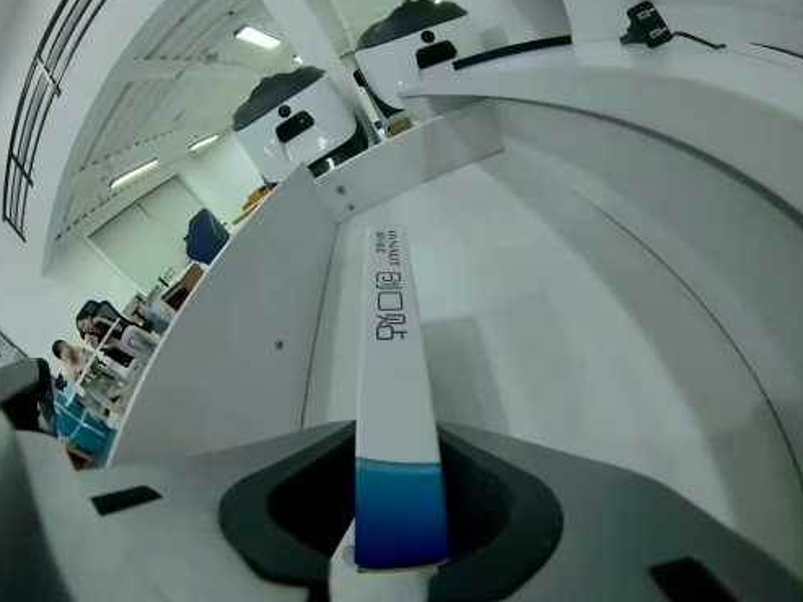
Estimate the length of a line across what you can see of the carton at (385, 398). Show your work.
Physical span ≈ 2.7 cm
Edge pixels: (357, 398), (430, 398)
Span in the image = 430 - 357 = 73 px
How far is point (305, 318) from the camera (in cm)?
22.4
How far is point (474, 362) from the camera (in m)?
0.146
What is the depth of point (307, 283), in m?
0.245
